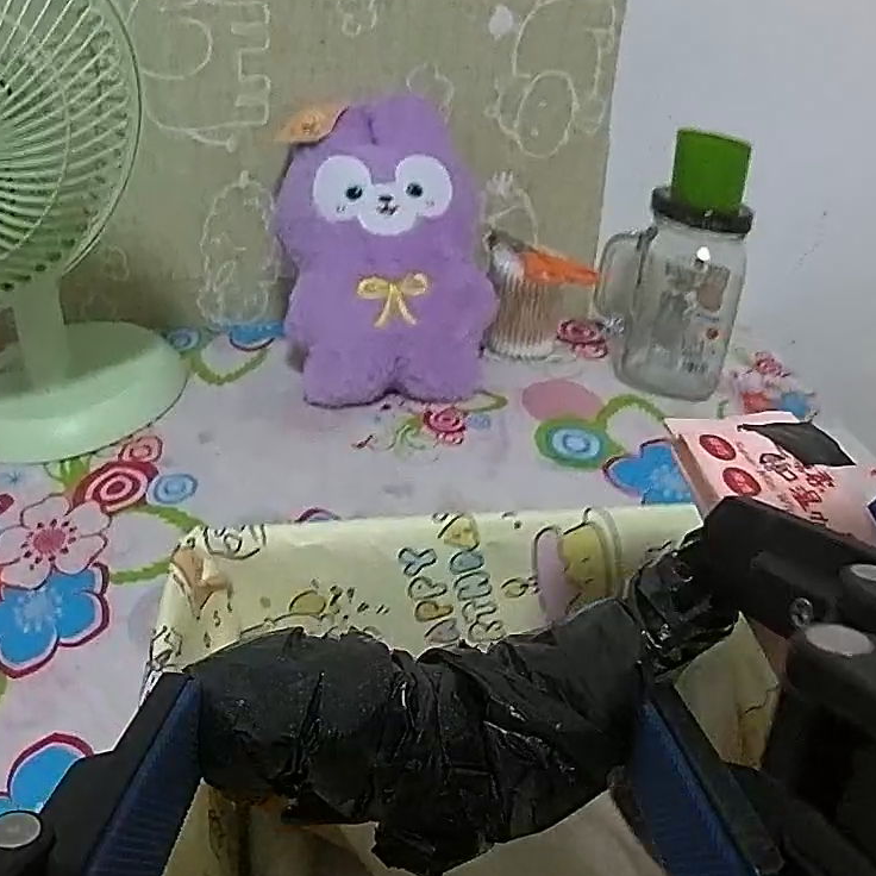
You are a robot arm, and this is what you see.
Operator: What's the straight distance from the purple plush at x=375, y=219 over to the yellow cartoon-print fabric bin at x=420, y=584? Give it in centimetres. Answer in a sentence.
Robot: The distance of the purple plush at x=375, y=219 from the yellow cartoon-print fabric bin at x=420, y=584 is about 28.9 cm.
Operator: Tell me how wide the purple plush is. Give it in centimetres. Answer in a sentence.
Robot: Edge to edge, the purple plush spans 12.1 cm.
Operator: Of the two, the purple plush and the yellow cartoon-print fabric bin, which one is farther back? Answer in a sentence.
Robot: Of the purple plush and the yellow cartoon-print fabric bin, the one sitting further away is the purple plush.
